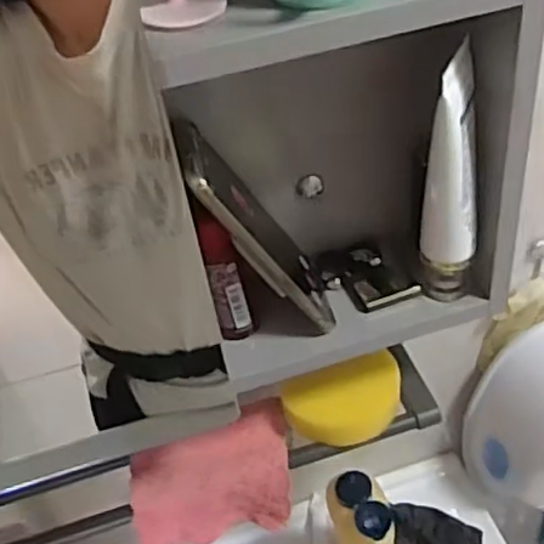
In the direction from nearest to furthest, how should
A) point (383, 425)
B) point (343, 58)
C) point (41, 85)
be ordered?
1. point (343, 58)
2. point (383, 425)
3. point (41, 85)

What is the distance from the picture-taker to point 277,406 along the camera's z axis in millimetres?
620

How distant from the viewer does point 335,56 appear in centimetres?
50.3

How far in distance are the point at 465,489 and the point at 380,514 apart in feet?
0.802

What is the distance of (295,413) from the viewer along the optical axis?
60.0 cm

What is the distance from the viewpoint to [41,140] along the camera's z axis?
711 millimetres

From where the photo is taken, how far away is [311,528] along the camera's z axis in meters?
0.824

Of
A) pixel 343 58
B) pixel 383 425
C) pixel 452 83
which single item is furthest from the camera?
pixel 383 425

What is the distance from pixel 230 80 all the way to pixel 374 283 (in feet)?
0.584

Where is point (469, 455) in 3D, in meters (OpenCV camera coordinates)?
(0.228, 0.212, 0.829)

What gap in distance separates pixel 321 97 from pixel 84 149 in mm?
286

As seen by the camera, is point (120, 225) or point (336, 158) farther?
point (120, 225)

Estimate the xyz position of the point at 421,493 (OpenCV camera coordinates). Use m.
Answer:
(0.177, 0.262, 0.850)

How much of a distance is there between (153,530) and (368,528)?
185mm

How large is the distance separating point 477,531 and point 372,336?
1.227ft

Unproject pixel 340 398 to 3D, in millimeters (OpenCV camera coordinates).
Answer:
(57, 104, 597)

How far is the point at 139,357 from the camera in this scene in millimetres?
916

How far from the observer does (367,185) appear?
1.821 feet

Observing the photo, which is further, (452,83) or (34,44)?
(34,44)

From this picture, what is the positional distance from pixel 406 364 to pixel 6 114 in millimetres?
429

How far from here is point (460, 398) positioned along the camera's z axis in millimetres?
814

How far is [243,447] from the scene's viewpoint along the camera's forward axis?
2.015 feet

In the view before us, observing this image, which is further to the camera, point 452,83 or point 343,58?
point 343,58
